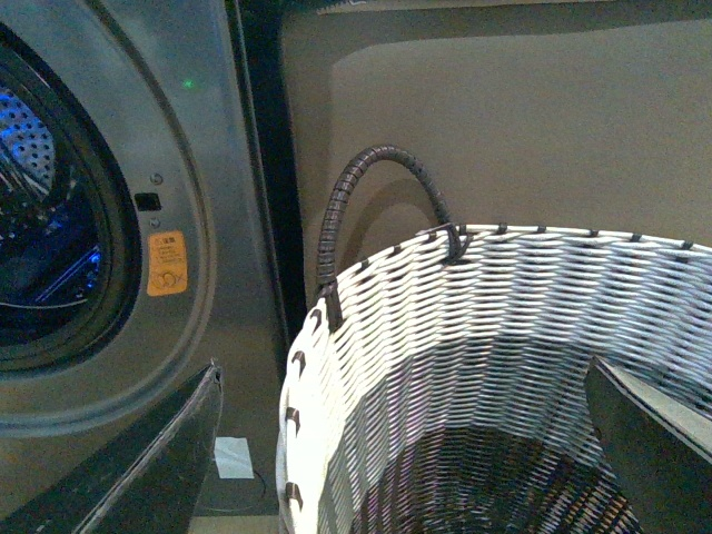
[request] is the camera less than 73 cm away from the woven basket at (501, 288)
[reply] Yes.
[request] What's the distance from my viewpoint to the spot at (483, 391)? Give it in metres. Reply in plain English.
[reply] The depth of the spot at (483, 391) is 0.467 m.
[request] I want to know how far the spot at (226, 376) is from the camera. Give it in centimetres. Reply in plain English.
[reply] The spot at (226, 376) has a depth from the camera of 44.5 cm.
